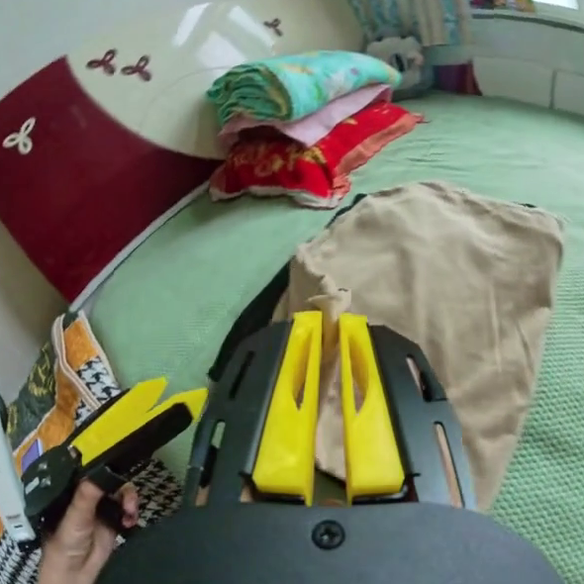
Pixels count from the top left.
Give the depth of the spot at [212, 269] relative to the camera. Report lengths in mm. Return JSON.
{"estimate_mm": 479}
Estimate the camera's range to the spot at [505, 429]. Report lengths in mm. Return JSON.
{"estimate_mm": 148}
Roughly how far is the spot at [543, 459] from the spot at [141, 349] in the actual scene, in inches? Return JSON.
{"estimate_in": 20.4}
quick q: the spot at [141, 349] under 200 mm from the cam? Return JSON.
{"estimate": false}
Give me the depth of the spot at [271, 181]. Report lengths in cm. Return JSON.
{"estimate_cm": 59.7}
